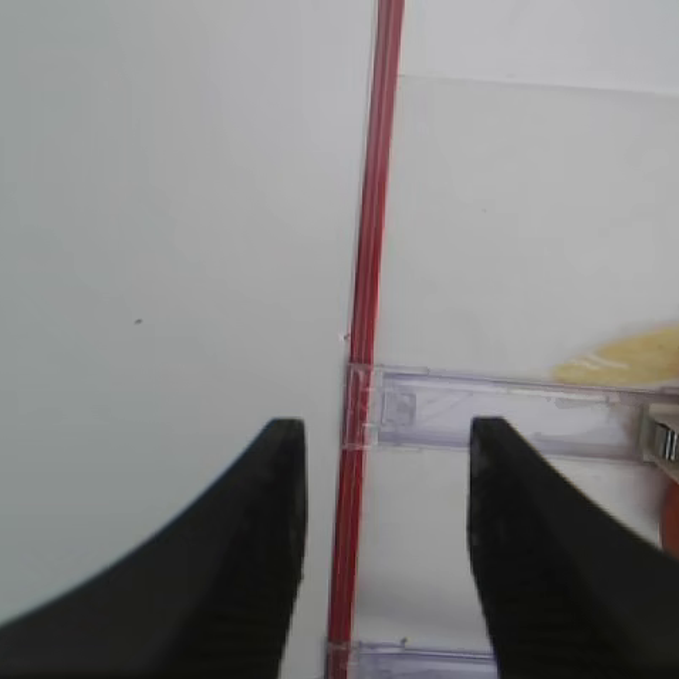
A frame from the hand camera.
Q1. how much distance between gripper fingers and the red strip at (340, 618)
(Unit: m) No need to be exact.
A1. 0.24 m.

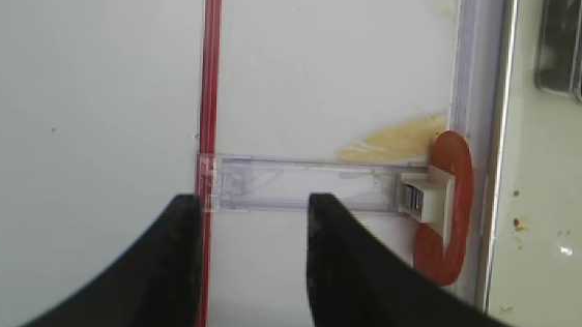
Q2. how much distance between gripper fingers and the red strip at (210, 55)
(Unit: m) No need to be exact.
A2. 0.22 m.

